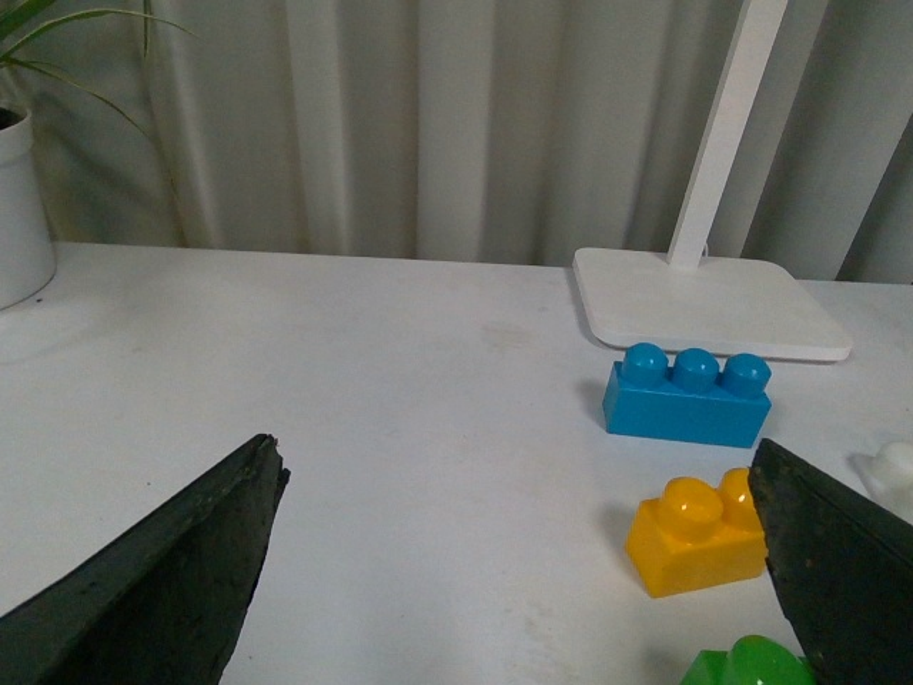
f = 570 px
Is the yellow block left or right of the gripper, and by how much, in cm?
9.8 centimeters right
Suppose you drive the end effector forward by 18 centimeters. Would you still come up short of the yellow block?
no
